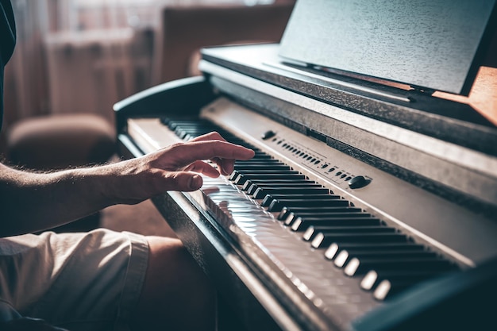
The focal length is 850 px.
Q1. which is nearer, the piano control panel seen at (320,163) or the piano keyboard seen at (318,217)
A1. The piano keyboard.

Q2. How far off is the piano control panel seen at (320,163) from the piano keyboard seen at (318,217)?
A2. 0.20m.

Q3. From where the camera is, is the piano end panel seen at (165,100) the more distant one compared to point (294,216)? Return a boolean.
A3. True

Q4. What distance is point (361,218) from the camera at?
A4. 1.23m.

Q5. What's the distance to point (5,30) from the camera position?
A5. 1.54m.

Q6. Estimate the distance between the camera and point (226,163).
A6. 1.45m.

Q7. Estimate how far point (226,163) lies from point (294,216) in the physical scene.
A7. 0.24m.

